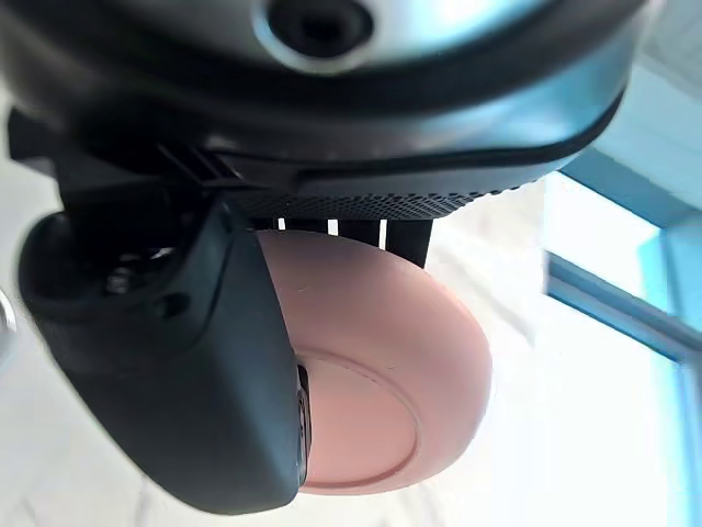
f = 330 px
Input: depth of the point at (452, 82)
Output: I'd estimate 4.5 centimeters.
Input: What's the distance from my viewpoint to the point at (382, 354)?
Output: It's roughly 10.8 centimeters from the lens.
Input: I'm trying to figure out if the point at (158, 479) or the point at (414, 58) is closer to the camera. Which?
Output: The point at (414, 58) is the nearer one.
Input: how far is the point at (382, 354) from the point at (158, 479) in real life
Output: Roughly 6.6 centimeters in a straight line.
Input: is the camera less than 2.4 centimeters away from the point at (235, 298)
Answer yes or no.
Output: No
Input: I want to know how far the point at (256, 355) is from the point at (235, 298).
Output: Around 1.4 centimeters, point to point.
